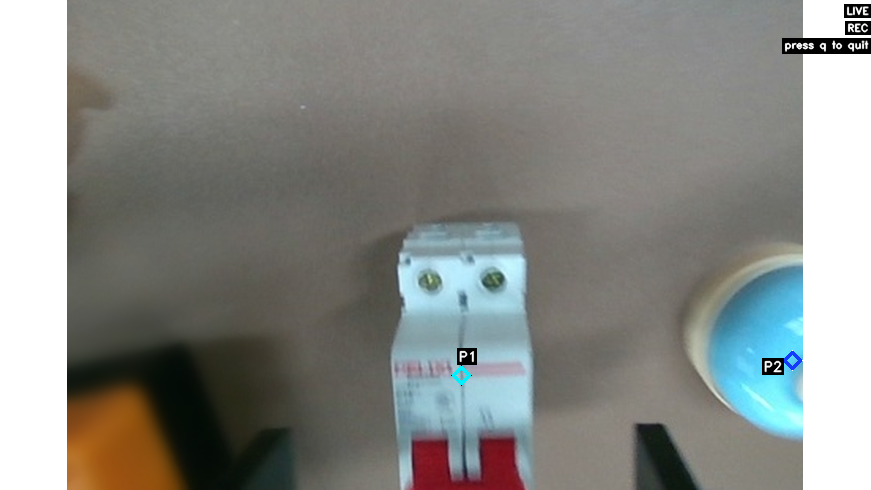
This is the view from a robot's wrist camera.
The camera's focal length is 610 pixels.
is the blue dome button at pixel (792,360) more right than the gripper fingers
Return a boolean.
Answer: True
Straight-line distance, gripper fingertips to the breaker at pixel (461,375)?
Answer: The gap is 2 cm.
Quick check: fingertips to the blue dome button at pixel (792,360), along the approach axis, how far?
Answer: 2 cm forward.
